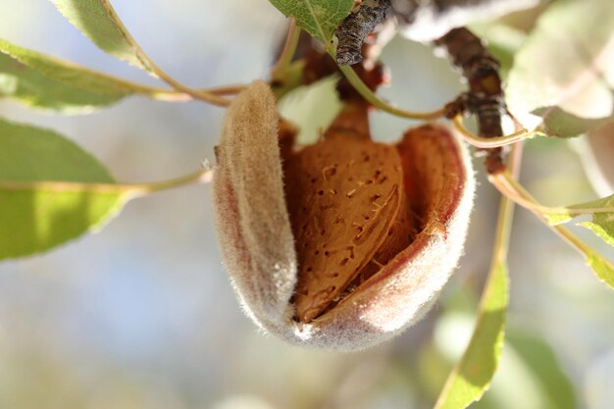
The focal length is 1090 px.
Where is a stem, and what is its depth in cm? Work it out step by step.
Position in the image: (534, 206)
Edge pixels: (493, 176), (590, 252)
Size in the image = sqrt((590 - 493)^2 + (252 - 176)^2) = 123 px
Physical size: about 2.1 cm
Depth = focal length * physical size / size in the image = 1090 * 2.1 / 123 = 18.6 cm
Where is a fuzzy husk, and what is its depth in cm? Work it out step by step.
Position in the image: (274, 239)
Edge pixels: (215, 202), (456, 263)
Size in the image = sqrt((456 - 215)^2 + (263 - 202)^2) = 249 px
Physical size: about 3.7 cm
Depth = focal length * physical size / size in the image = 1090 * 3.7 / 249 = 16.2 cm
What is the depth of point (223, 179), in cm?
16.2
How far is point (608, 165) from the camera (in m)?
0.211
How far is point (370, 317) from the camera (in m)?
0.160
